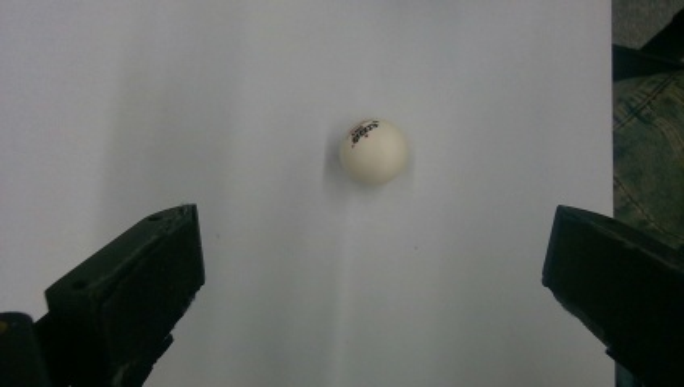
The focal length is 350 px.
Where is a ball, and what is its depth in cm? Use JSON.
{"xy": [371, 150], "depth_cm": 19.4}
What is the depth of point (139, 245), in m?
0.066
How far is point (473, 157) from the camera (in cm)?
23.4
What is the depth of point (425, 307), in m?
0.224
